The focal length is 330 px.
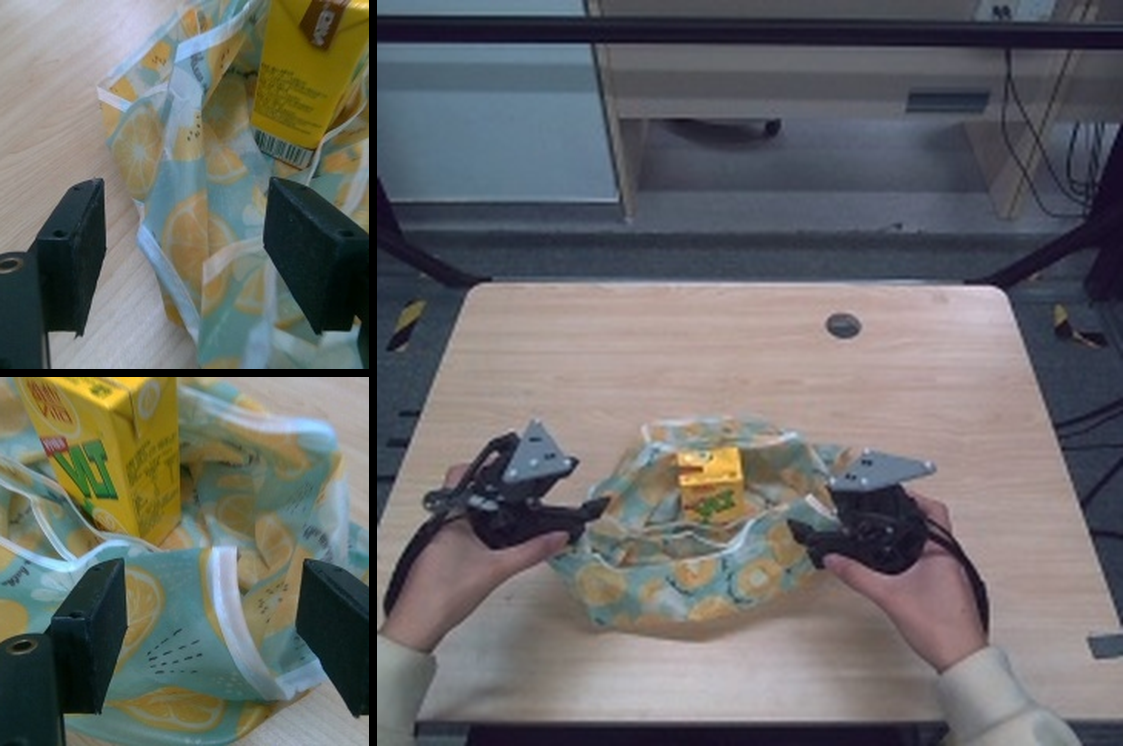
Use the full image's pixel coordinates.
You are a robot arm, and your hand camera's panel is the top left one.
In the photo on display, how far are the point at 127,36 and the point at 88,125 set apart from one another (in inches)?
3.97

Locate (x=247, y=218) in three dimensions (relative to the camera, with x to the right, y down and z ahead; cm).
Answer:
(3.1, 1.8, 17.6)

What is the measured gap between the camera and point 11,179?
0.23 meters

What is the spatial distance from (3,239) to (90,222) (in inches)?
6.15

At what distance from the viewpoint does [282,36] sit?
151mm

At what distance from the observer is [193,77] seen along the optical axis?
0.560 feet

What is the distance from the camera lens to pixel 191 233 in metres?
0.15

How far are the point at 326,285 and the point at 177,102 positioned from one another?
0.12 metres

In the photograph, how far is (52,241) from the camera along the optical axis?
0.225 ft

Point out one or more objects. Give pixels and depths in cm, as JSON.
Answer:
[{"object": "carton", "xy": [312, 69], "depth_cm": 15.5}, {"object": "bag", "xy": [187, 231], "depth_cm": 15.2}]

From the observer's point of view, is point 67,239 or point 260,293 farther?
point 260,293

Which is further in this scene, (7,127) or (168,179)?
(7,127)

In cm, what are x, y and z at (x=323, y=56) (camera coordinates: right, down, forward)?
(5.9, -5.5, 14.8)

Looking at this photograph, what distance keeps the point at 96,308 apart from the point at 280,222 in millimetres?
128

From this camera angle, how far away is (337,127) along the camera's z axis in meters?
0.21

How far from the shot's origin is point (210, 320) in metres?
0.15

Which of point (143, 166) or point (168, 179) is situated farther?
point (143, 166)

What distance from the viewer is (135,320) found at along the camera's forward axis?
17.8 cm
